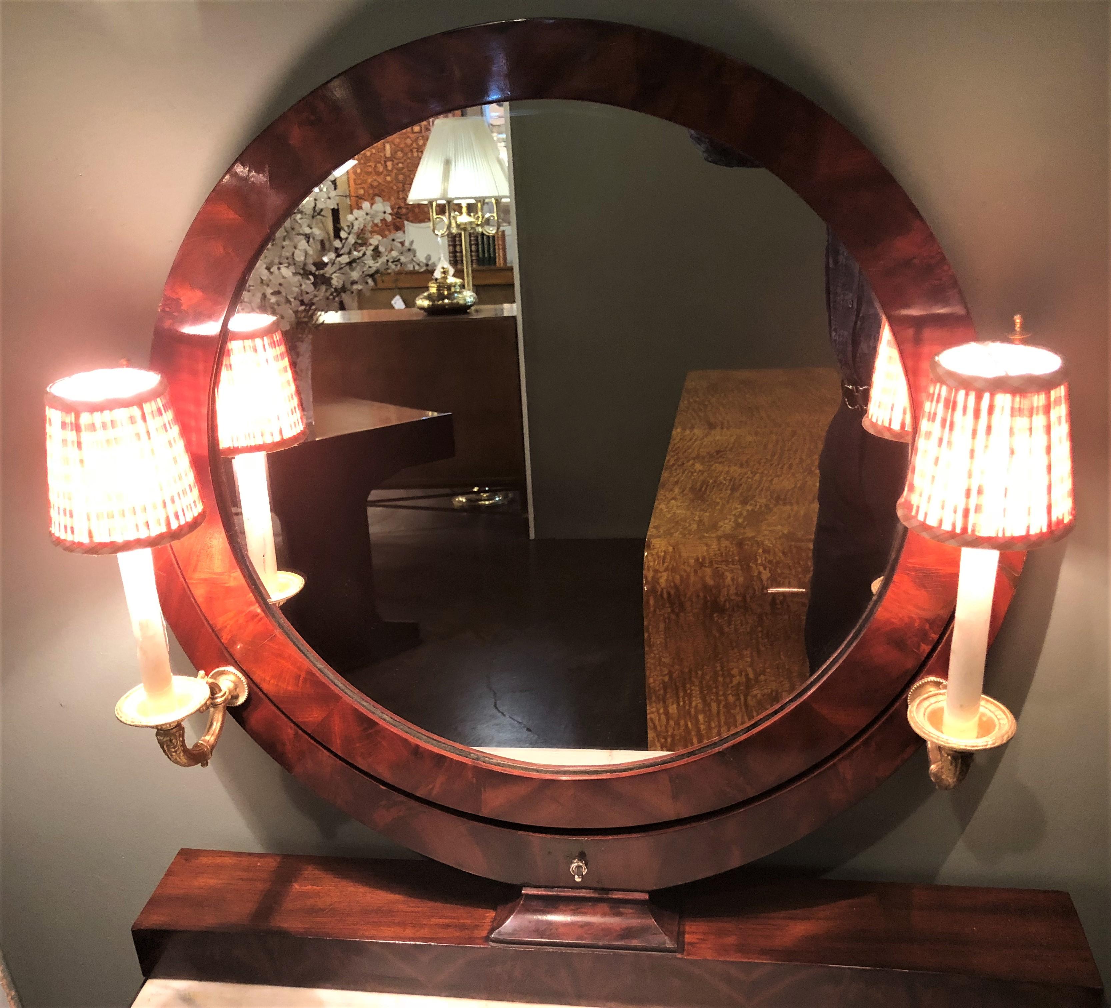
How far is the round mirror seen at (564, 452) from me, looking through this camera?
The z-distance from the camera to the round mirror seen at (564, 452) is 42.8 inches.

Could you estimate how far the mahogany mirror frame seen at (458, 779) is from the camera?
The mahogany mirror frame seen at (458, 779) sits 44.7 inches from the camera.

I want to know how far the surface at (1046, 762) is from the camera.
The surface at (1046, 762) sits 44.2 inches from the camera.

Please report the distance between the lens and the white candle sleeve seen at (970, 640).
The estimated depth of the white candle sleeve seen at (970, 640) from the camera is 38.6 inches.

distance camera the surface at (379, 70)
The camera depth at the surface at (379, 70) is 39.9 inches.

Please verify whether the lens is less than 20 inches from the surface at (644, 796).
no

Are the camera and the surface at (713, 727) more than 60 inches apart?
no

